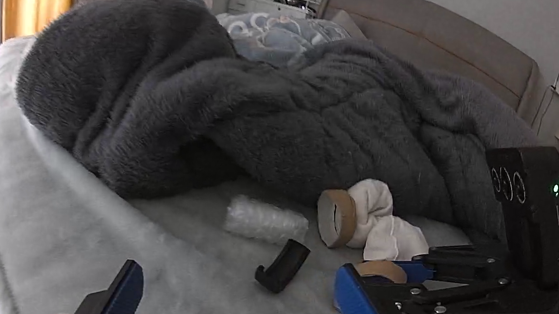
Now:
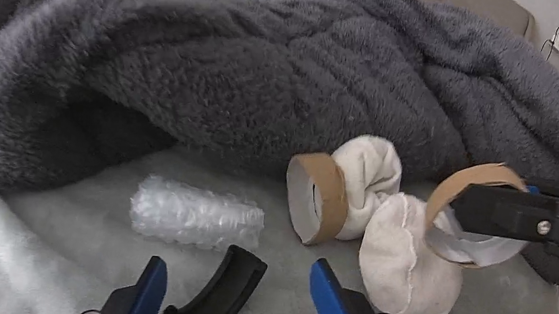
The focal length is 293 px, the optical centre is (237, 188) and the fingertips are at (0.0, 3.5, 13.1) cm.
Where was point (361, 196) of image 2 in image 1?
[365, 217]
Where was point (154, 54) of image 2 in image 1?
[253, 122]
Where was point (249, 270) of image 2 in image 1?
[299, 254]
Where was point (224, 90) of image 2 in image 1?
[289, 147]
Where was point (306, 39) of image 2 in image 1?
[333, 108]
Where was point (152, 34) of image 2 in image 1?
[251, 109]
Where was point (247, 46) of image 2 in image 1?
[299, 118]
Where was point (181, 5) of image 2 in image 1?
[267, 93]
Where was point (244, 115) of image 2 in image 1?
[297, 163]
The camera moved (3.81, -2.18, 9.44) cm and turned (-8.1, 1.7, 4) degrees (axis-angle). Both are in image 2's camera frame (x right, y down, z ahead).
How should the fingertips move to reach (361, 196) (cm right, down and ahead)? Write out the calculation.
Match in image 1: (365, 217)
Lens distortion: small
Without the rotation = (365, 217) rotated by (8.1, -1.7, -4) degrees = (355, 167)
Parallax in y = 167 - 196 = -29 px
Pixels from centre = 167 - 188 = -21 px
Depth = (focal length * move down - pixels from centre * move ahead) / parallax = (293 * (-2.18) - (-21) * 9.44) / (-29) = (-638.74 - (-198.24)) / (-29) = -440.5 / (-29) = 15.2 cm
Right of the camera ~ 6.9 cm
Down from the camera ~ 0.4 cm
From the fingertips = (right, down, depth) - fingertips = (6.9, 0.4, 15.2) - (0.0, 3.5, 13.1) = (6.9, -3.1, 2.1) cm
If I closed now, would that point be between the fingertips? no
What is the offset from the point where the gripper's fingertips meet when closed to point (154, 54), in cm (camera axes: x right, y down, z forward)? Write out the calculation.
Match in image 1: (253, 122)
Lens distortion: too large to triangulate
Estimated depth ~ 11.8 cm
Right of the camera ~ -3.7 cm
Down from the camera ~ -6.0 cm
From the fingertips = (right, down, depth) - fingertips = (-3.7, -6.0, 11.8) - (0.0, 3.5, 13.1) = (-3.7, -9.5, -1.3) cm
If I closed now, would that point be between the fingertips? no
